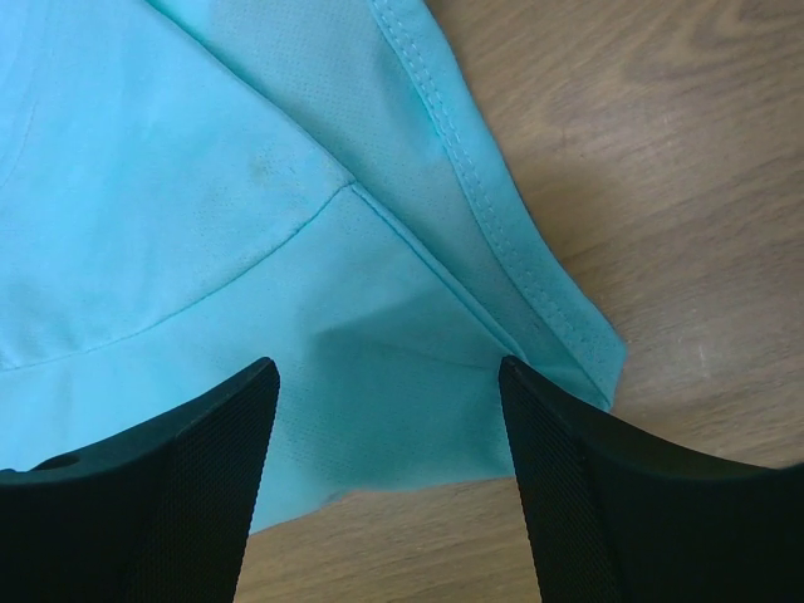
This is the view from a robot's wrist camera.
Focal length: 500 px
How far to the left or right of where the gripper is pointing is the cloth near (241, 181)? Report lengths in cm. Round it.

5 left

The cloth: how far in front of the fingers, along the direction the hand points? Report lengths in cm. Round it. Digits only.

6

